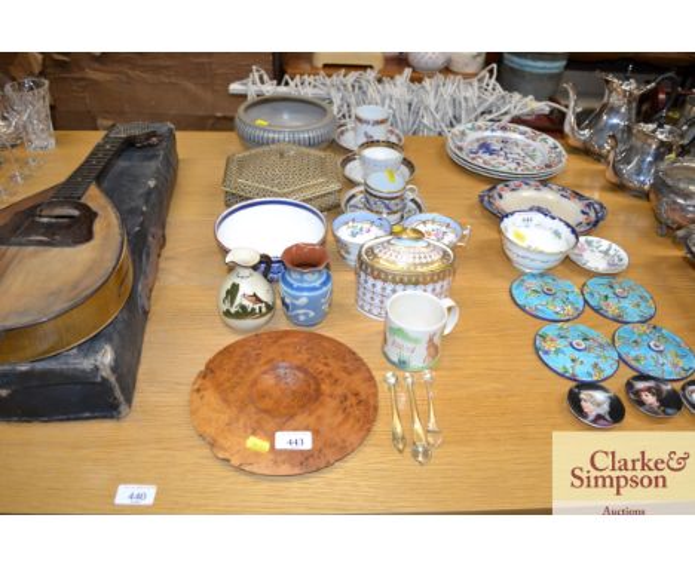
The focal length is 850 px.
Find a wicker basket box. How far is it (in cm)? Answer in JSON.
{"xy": [284, 175], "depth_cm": 142.9}
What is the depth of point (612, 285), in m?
1.328
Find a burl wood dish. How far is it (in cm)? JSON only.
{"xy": [284, 401], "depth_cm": 112.6}
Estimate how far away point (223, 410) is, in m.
1.114
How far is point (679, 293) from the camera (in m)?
1.328
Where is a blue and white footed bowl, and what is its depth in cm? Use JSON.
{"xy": [271, 227], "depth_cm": 138.1}
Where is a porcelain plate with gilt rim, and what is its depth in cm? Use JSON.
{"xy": [544, 201], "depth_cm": 150.5}
